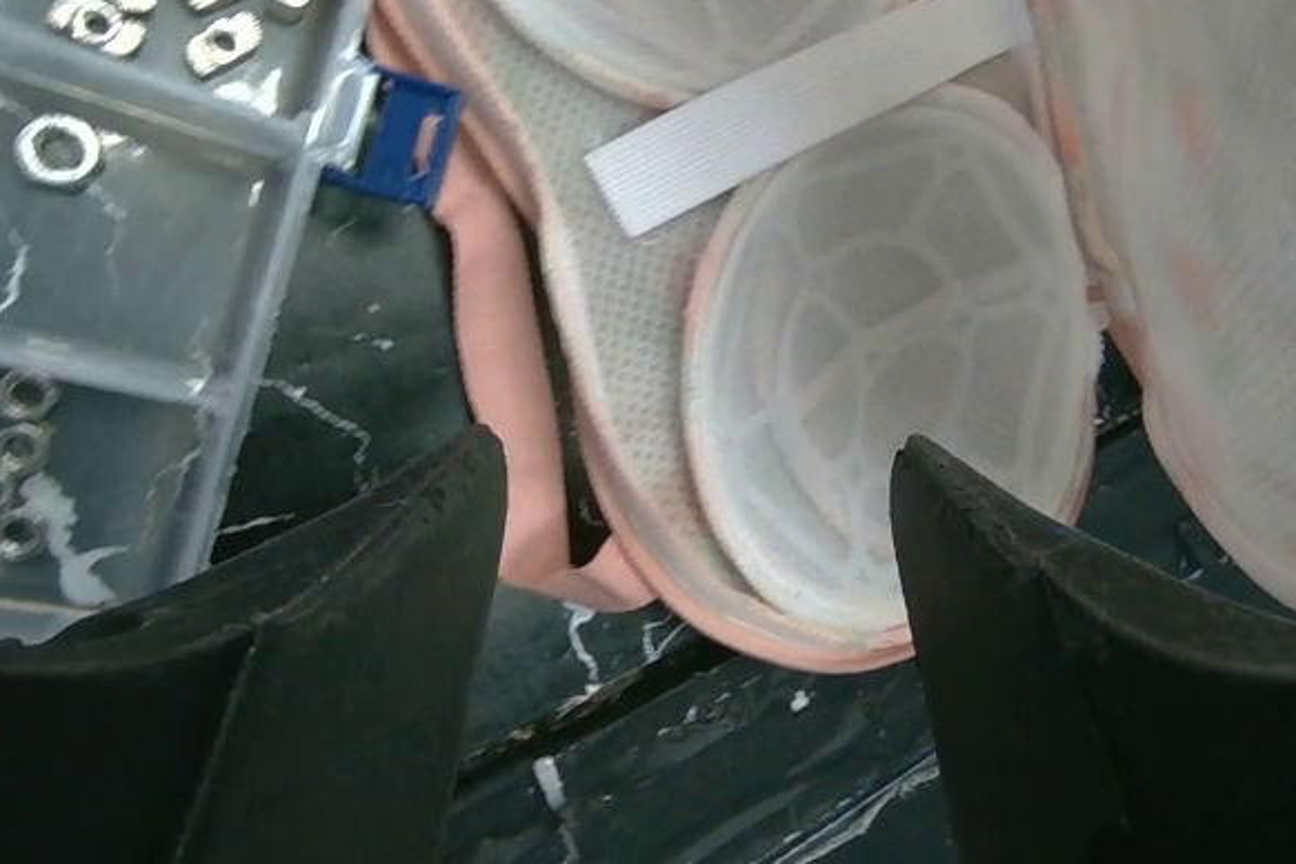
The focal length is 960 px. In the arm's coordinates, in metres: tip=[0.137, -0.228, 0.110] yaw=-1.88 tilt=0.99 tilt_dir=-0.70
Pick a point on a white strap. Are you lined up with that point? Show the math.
White strap: pixel (788, 107)
Going straight down, the gripper lands at: (504, 416)
Gap right in the image ≈ 0.063 m
Gap up in the image ≈ 0.076 m
Image right, in the arm's axes = (cos(yaw), sin(yaw)) = (cos(-1.88), sin(-1.88)) = (-0.304, -0.953)
Image up, in the arm's axes = (-sin(yaw), cos(yaw)) = (0.953, -0.304)
Move = gap right × image right + gap up × image up = 0.063 × (-0.304, -0.953) + 0.076 × (0.953, -0.304) = (0.053, -0.083) m
New position = tip + move = (0.137, -0.228) + (0.053, -0.083) = (0.190, -0.311) m
Length of the move = √(0.053² + (-0.083)²) = 0.098 m
Lined up (within 0.02 m)? 0.098 ≥ 0.02, so no
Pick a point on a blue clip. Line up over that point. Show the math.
Blue clip: pixel (416, 107)
Going straight down, the gripper lands at: (504, 416)
Gap right in the image ≈ -0.026 m
Gap up in the image ≈ 0.066 m
Image right, in the arm's axes = (cos(yaw), sin(yaw)) = (cos(-1.88), sin(-1.88)) = (-0.304, -0.953)
Image up, in the arm's axes = (-sin(yaw), cos(yaw)) = (0.953, -0.304)
Move = gap right × image right + gap up × image up = -0.026 × (-0.304, -0.953) + 0.066 × (0.953, -0.304) = (0.071, 0.005) m
New position = tip + move = (0.137, -0.228) + (0.071, 0.005) = (0.208, -0.223) m
Length of the move = √(0.071² + 0.005²) = 0.071 m
Already lined up (within 0.02 m)? 0.071 ≥ 0.02, so no
